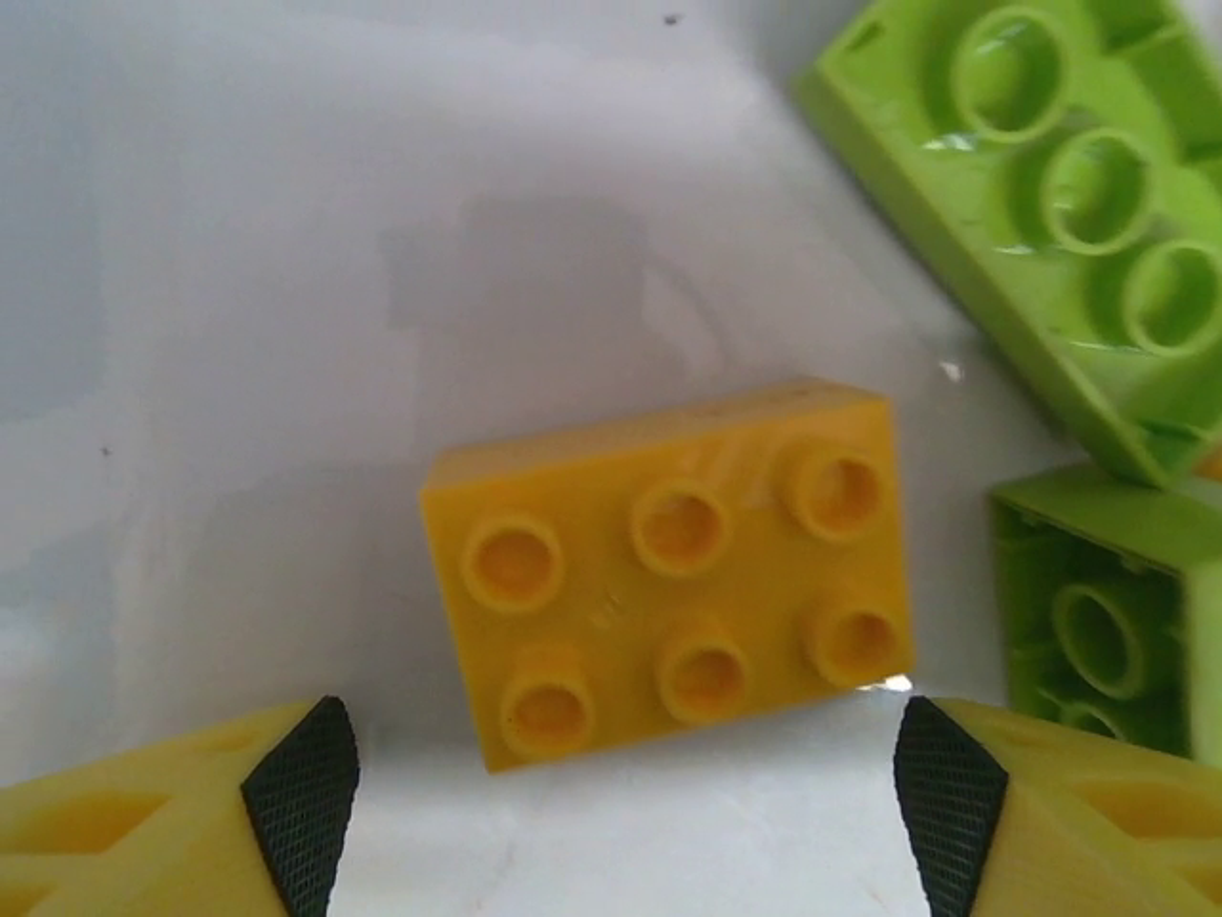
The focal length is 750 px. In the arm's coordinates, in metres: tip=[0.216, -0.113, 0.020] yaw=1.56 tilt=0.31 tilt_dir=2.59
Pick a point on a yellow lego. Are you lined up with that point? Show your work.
Yellow lego: at (655, 574)
Spot straight below the gripper: (617, 714)
Offset right in the image ≈ 0.001 m
Offset up in the image ≈ 0.026 m
Image right, in the arm's axes = (cos(yaw), sin(yaw)) = (cos(1.56), sin(1.56)) = (0.011, 1.000)
Image up, in the arm's axes = (-sin(yaw), cos(yaw)) = (-1.000, 0.011)
Move = offset right × image right + offset up × image up = 0.001 × (0.011, 1.000) + 0.026 × (-1.000, 0.011) = (-0.026, 0.001) m
New position = tip + move = (0.216, -0.113) + (-0.026, 0.001) = (0.190, -0.112) m
Length of the move = √((-0.026)² + 0.001²) = 0.026 m
Lined up (within 0.02 m)? 0.026 ≥ 0.02, so no
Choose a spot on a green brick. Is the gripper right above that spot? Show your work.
Green brick: at (1037, 138)
Spot straight below the gripper: (617, 714)
Offset right in the image ≈ 0.044 m
Offset up in the image ≈ 0.069 m
Image right, in the arm's axes = (cos(yaw), sin(yaw)) = (cos(1.56), sin(1.56)) = (0.011, 1.000)
Image up, in the arm's axes = (-sin(yaw), cos(yaw)) = (-1.000, 0.011)
Move = offset right × image right + offset up × image up = 0.044 × (0.011, 1.000) + 0.069 × (-1.000, 0.011) = (-0.069, 0.045) m
New position = tip + move = (0.216, -0.113) + (-0.069, 0.045) = (0.147, -0.068) m
Length of the move = √((-0.069)² + 0.045²) = 0.082 m
Lined up (within 0.02 m)? 0.082 ≥ 0.02, so no
